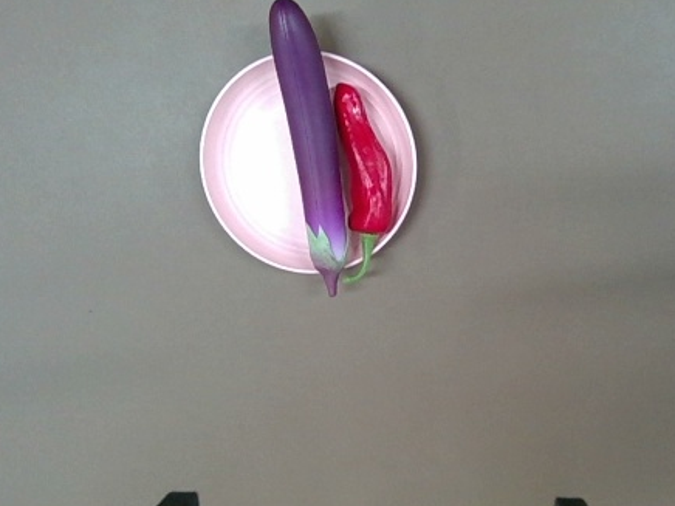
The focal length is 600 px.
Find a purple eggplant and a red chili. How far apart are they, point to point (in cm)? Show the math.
Purple eggplant: pixel (298, 59), depth ≈ 48.5 cm
Red chili: pixel (370, 188), depth ≈ 52.9 cm
Offset across the image ≈ 11.1 cm
Depth offset = 52.9 - 48.5 = 4.4 cm
Straight-line distance = √(offset across the image² + depth offset²) = √(11.1² + 4.4²) = 11.9 cm
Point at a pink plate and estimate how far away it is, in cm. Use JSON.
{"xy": [246, 153], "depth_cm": 56.0}
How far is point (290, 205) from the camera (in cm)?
57.3
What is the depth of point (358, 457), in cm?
65.2
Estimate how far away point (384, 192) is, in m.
0.533
